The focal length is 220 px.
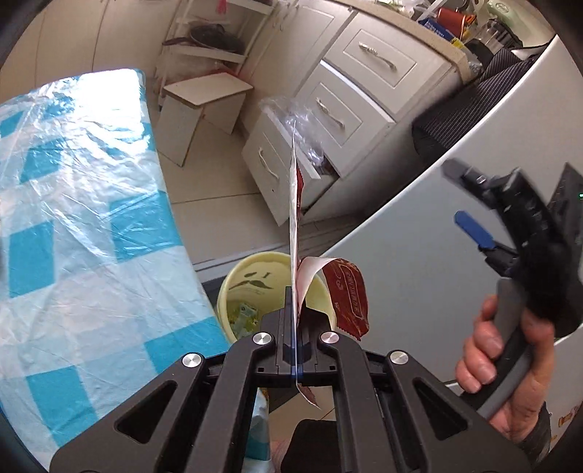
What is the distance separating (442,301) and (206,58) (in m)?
1.142

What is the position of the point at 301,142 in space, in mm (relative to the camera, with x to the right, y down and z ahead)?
(31, -258, 579)

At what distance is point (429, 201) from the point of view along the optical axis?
28.7cm

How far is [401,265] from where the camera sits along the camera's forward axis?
34.7 cm

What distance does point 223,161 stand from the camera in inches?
33.07

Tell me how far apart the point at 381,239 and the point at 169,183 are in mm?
655

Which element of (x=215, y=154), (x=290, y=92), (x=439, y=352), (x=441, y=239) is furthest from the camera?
(x=215, y=154)

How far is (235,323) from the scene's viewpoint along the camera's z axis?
0.471 meters

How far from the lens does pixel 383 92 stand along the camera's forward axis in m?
0.415

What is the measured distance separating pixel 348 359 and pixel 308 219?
2.395 feet

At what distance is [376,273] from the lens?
385 millimetres

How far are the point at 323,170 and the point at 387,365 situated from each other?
0.575m

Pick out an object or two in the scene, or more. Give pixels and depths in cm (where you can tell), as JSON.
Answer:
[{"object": "yellow trash bin", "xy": [255, 277], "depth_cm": 44.7}, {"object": "blue checked cloth", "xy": [72, 218]}, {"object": "small stool", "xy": [199, 101], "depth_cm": 55.5}]

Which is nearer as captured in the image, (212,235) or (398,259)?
(398,259)

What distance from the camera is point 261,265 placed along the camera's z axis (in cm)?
41.1

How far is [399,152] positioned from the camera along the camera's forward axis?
0.575 metres

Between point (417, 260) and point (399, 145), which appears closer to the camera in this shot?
point (417, 260)

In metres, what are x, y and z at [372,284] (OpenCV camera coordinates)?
(0.157, 0.091, 0.397)
